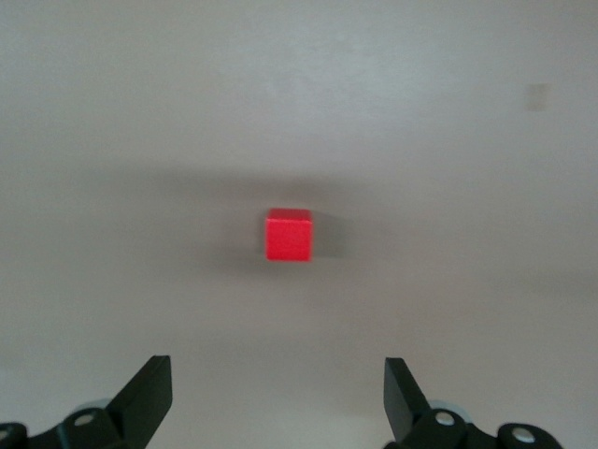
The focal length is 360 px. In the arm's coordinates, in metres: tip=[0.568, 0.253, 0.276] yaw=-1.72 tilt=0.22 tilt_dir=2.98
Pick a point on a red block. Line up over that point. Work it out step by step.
Red block: pixel (290, 226)
Spot straight below the gripper: (292, 220)
Error right in the image ~ -0.002 m
Error up in the image ~ -0.005 m
Image right, in the arm's axes = (cos(yaw), sin(yaw)) = (cos(-1.72), sin(-1.72)) = (-0.149, -0.989)
Image up, in the arm's axes = (-sin(yaw), cos(yaw)) = (0.989, -0.149)
Move = error right * image right + error up * image up = -0.002 * (-0.149, -0.989) + (-0.005) * (0.989, -0.149) = (-0.005, 0.003) m
Goal = tip + move = (0.568, 0.253) + (-0.005, 0.003) = (0.563, 0.256) m
Distance to move = sqrt((-0.005)**2 + 0.003**2) = 0.006 m
Lined up before moving (within 0.02 m)? 0.006 < 0.02, so yes
